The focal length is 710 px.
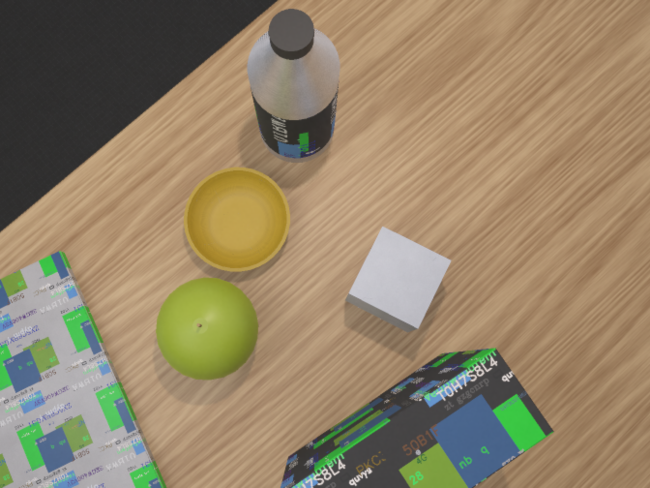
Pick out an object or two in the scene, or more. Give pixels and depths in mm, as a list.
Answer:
- cube (398, 280): 566 mm
- bottle (294, 87): 497 mm
- bowl (236, 219): 630 mm

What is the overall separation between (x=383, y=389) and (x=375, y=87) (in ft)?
0.901

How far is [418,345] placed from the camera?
0.618m

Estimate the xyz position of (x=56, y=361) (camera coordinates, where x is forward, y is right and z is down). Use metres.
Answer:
(0.597, -0.231, 0.101)

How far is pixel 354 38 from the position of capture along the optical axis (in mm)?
666

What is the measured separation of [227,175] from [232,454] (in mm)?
242

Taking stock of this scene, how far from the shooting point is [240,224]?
0.629m

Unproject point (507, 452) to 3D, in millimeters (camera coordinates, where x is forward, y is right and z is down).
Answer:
(427, 109, 124)

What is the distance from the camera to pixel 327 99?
0.521 metres

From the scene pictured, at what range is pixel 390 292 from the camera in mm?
564

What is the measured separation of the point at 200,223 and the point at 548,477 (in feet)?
1.208

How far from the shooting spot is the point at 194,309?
0.544 m

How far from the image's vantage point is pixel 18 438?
58.5 centimetres

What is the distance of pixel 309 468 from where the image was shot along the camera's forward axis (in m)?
0.448

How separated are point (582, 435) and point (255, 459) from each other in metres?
0.278
